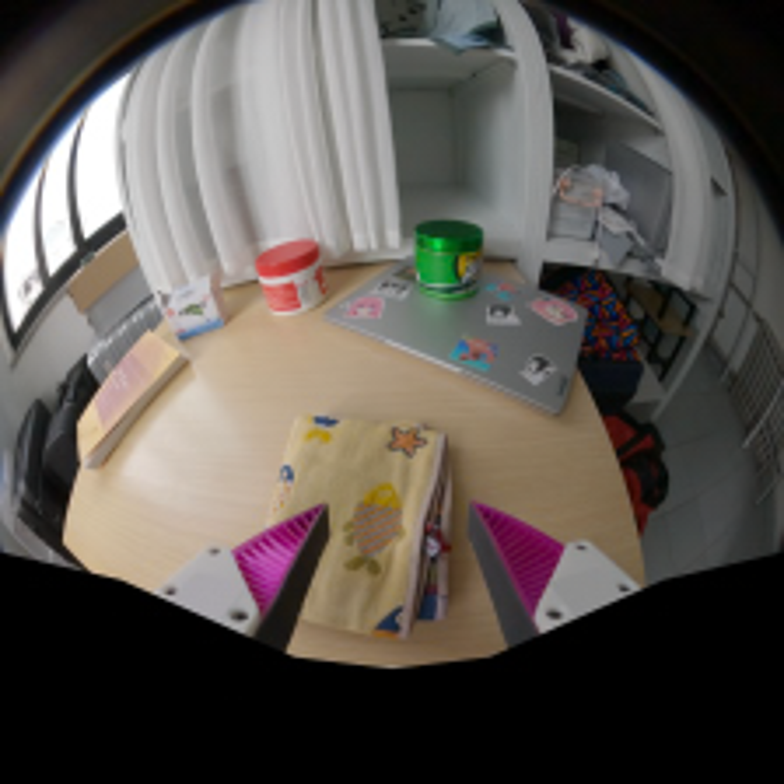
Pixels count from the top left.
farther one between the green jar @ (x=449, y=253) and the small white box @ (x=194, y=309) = small white box
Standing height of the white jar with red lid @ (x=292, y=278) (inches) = 3.5
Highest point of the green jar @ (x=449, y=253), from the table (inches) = 4.0
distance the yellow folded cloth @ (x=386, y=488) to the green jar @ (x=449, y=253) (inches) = 10.9
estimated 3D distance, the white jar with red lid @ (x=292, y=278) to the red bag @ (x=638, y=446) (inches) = 47.0
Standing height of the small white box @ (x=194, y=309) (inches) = 3.0
